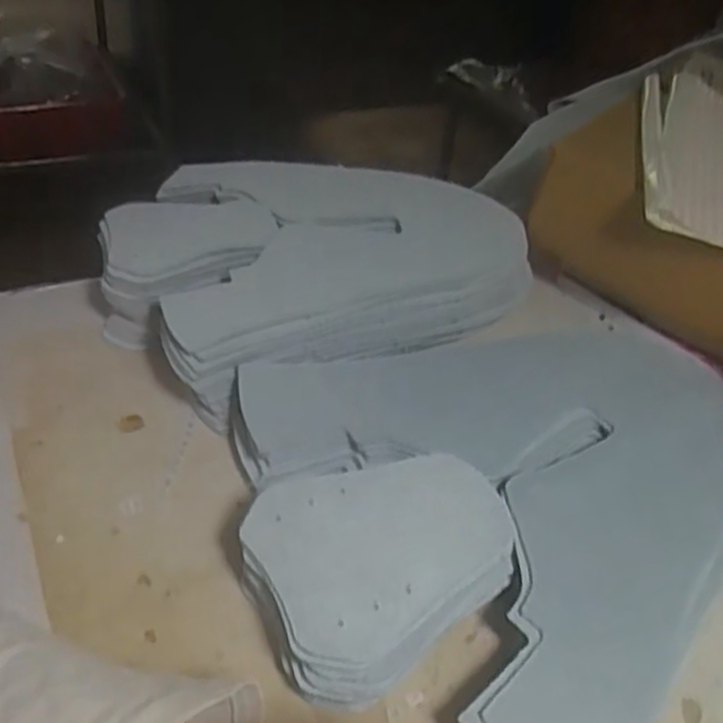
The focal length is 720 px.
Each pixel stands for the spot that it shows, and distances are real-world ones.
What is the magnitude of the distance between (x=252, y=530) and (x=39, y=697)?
0.116m

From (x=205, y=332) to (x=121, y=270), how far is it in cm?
7.8

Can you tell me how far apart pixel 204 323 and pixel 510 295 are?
0.211m

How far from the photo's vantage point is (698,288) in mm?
471

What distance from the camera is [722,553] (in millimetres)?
358

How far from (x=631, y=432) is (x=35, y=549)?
0.318 metres

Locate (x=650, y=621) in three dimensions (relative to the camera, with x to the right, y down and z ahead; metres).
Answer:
(0.128, 0.116, 0.322)

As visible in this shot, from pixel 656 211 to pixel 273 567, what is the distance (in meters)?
0.301

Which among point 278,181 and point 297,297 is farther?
point 278,181

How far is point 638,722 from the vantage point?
0.946 ft

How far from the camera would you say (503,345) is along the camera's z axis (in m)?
0.456

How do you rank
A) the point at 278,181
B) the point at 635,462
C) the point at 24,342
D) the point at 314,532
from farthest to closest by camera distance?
the point at 278,181 → the point at 24,342 → the point at 635,462 → the point at 314,532

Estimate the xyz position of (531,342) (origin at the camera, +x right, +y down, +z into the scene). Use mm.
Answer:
(109, -12, 463)

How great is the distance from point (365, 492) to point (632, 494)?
0.468 feet

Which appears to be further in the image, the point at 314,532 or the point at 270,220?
the point at 270,220

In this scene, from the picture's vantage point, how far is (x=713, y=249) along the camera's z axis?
0.435m

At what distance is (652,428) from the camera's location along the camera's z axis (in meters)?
0.412

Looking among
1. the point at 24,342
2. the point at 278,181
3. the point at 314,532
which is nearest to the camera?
the point at 314,532

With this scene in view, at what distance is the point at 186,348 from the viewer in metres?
0.385

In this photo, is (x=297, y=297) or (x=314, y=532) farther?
(x=297, y=297)

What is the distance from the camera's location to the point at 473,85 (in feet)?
4.973

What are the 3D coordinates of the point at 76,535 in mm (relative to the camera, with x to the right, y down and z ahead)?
(-137, 83, 345)

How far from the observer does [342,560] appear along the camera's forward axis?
1.022ft
